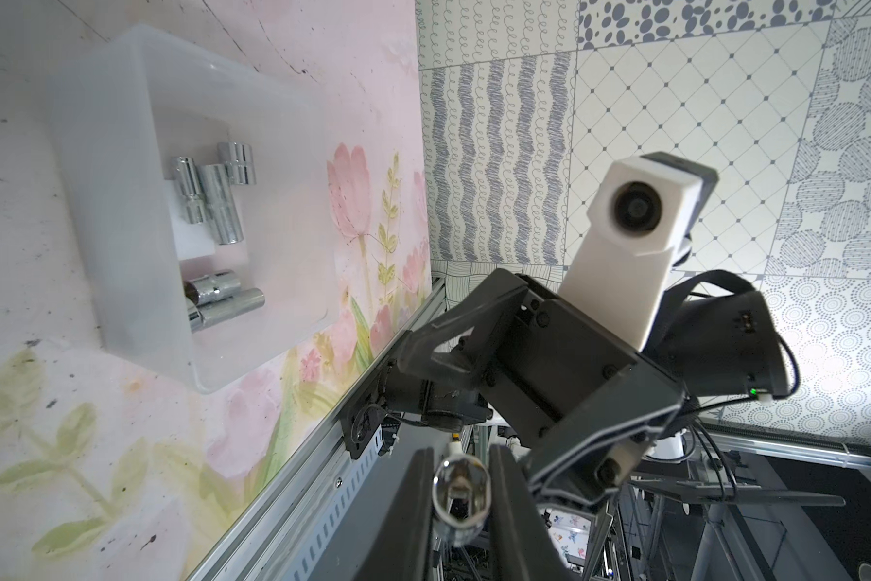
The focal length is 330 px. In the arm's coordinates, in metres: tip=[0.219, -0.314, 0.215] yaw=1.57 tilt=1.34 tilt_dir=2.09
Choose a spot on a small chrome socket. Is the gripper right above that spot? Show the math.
Small chrome socket: at (460, 492)
Where the gripper would land: (29, 407)
Error right in the picture ≈ -0.019 m (as if seen from straight overhead; perspective puts the point's pixel right of the landing spot)
Error up in the picture ≈ 0.004 m
Picture right, in the arm's axes = (cos(yaw), sin(yaw)) = (cos(1.57), sin(1.57)) = (0.001, 1.000)
Picture up, in the arm's axes = (-sin(yaw), cos(yaw)) = (-1.000, 0.001)
Move = error right × picture right + error up × picture up = -0.019 × (0.001, 1.000) + 0.004 × (-1.000, 0.001) = (-0.004, -0.019) m
New position = tip + move = (0.219, -0.314) + (-0.004, -0.019) = (0.215, -0.333) m
Length of the move = √((-0.004)² + (-0.019)²) = 0.019 m
Lined up (within 0.02 m)? 0.019 < 0.02, so yes
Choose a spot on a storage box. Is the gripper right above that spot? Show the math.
Storage box: at (75, 123)
Where the gripper would land: (29, 407)
Error right in the picture ≈ 0.001 m
Error up in the picture ≈ 0.119 m
Picture right, in the arm's axes = (cos(yaw), sin(yaw)) = (cos(1.57), sin(1.57)) = (0.001, 1.000)
Picture up, in the arm's axes = (-sin(yaw), cos(yaw)) = (-1.000, 0.001)
Move = error right × picture right + error up × picture up = 0.001 × (0.001, 1.000) + 0.119 × (-1.000, 0.001) = (-0.119, 0.001) m
New position = tip + move = (0.219, -0.314) + (-0.119, 0.001) = (0.100, -0.313) m
Length of the move = √((-0.119)² + 0.001²) = 0.119 m
Lined up (within 0.02 m)? 0.119 ≥ 0.02, so no
